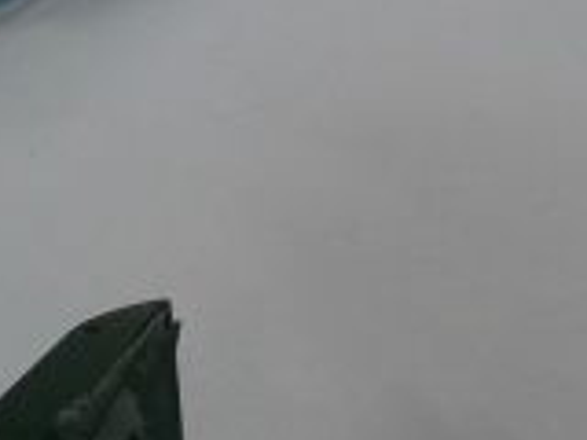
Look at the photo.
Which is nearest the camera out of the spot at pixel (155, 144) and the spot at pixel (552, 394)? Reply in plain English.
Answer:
The spot at pixel (552, 394) is closer.
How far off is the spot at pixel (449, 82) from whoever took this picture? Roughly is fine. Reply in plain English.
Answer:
Looks like 0.18 m.
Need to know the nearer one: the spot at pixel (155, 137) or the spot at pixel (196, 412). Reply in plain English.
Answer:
Pretty sure it's the spot at pixel (196, 412).
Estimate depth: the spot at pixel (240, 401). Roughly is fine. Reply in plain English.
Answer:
Roughly 0.14 m.
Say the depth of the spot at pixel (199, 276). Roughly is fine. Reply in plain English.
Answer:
About 0.16 m from the camera.
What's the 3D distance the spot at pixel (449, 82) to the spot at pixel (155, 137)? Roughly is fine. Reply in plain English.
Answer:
Somewhere around 0.07 m.
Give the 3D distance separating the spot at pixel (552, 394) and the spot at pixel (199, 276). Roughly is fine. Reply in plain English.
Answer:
My estimate is 0.07 m.
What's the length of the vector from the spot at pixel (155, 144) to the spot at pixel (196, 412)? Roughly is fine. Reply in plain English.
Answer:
About 0.07 m, straight-line.
